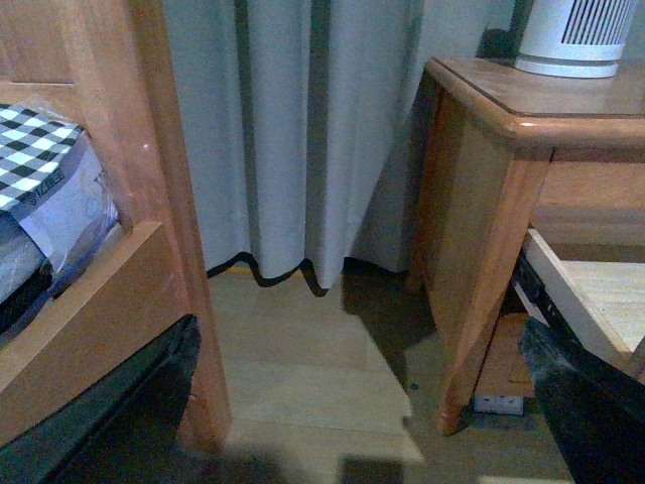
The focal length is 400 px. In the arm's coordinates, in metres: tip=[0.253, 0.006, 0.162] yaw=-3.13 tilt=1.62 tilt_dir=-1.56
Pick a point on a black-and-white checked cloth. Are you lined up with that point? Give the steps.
Black-and-white checked cloth: pixel (34, 141)
Spot straight below the gripper: below the picture
Error right in the picture ≈ -0.228 m
Error up in the picture ≈ 0.229 m
Picture right, in the arm's axes = (cos(yaw), sin(yaw)) = (cos(-3.13), sin(-3.13)) = (-1.000, -0.012)
Picture up, in the arm's axes = (-sin(yaw), cos(yaw)) = (0.012, -1.000)
Move = error right × picture right + error up × picture up = -0.228 × (-1.000, -0.012) + 0.229 × (0.012, -1.000) = (0.231, -0.226) m
Goal = tip + move = (0.253, 0.006) + (0.231, -0.226) = (0.484, -0.220) m
Length of the move = √(0.231² + (-0.226)²) = 0.323 m
Lined up (within 0.02 m)? 0.323 ≥ 0.02, so no
